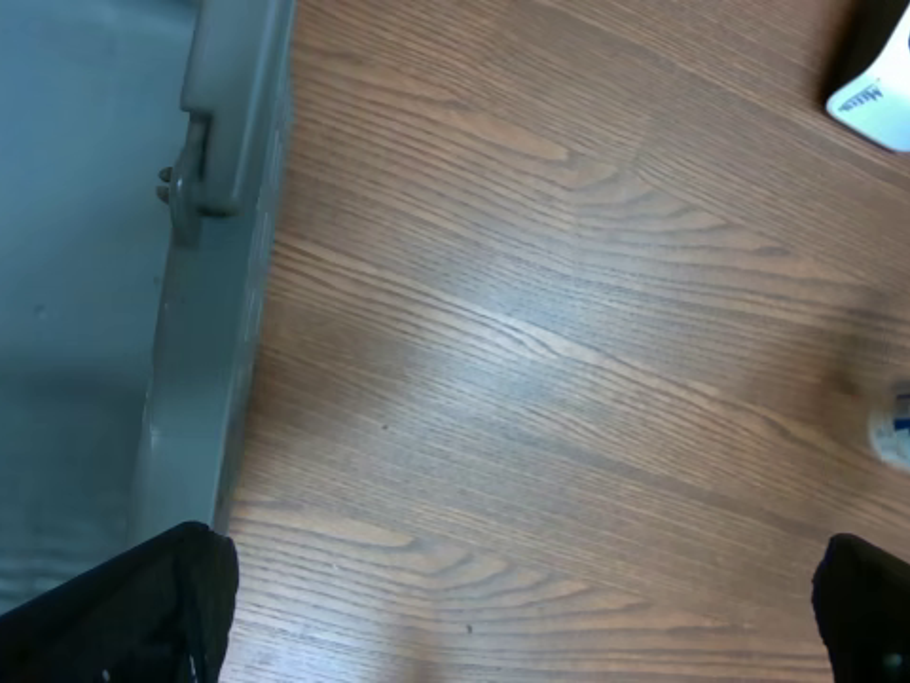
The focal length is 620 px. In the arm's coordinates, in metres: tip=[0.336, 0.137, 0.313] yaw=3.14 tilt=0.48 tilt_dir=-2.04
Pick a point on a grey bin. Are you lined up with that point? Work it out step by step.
Grey bin: pixel (90, 285)
Spot straight below the gripper: (407, 380)
Gap right in the picture ≈ -0.185 m
Gap up in the picture ≈ 0.059 m
Picture right, in the arm's axes = (cos(yaw), sin(yaw)) = (cos(3.14), sin(3.14)) = (-1.000, 0.002)
Picture up, in the arm's axes = (-sin(yaw), cos(yaw)) = (-0.002, -1.000)
Move = gap right × picture right + gap up × picture up = -0.185 × (-1.000, 0.002) + 0.059 × (-0.002, -1.000) = (0.185, -0.059) m
New position = tip + move = (0.336, 0.137) + (0.185, -0.059) = (0.521, 0.078) m
Length of the move = √(0.185² + (-0.059)²) = 0.194 m
Lined up (within 0.02 m)? 0.194 ≥ 0.02, so no
